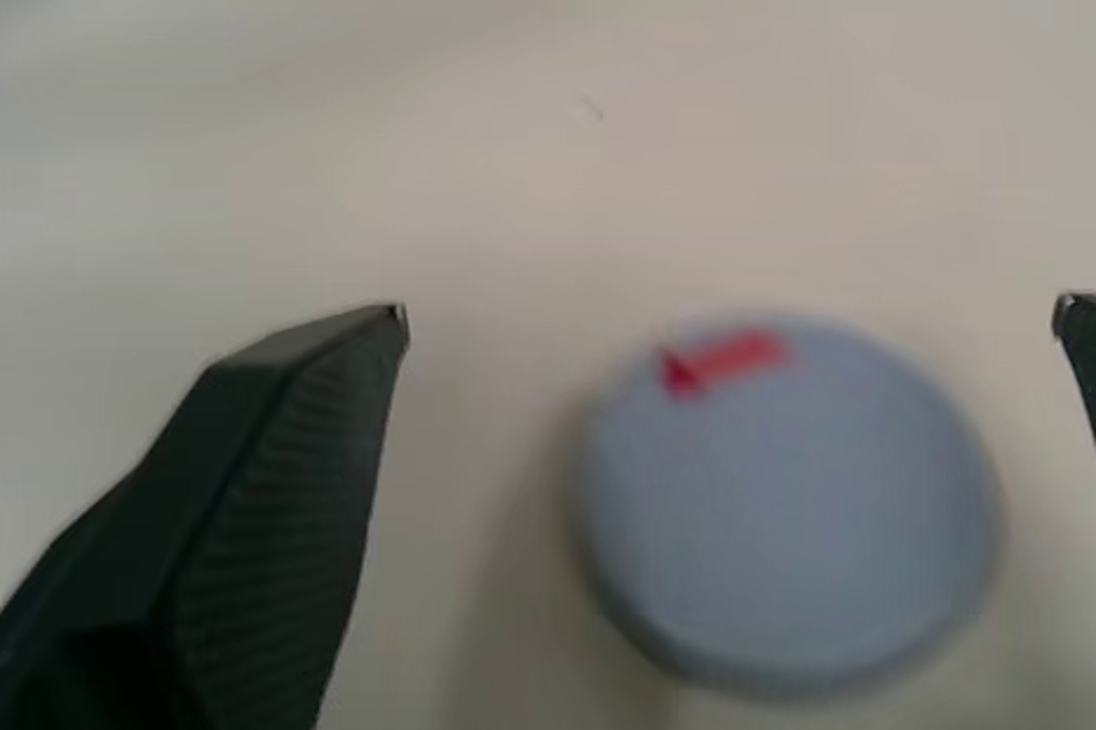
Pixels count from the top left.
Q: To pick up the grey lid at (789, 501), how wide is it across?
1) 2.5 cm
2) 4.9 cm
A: 2
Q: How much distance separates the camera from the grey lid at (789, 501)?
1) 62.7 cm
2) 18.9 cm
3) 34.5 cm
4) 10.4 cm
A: 4
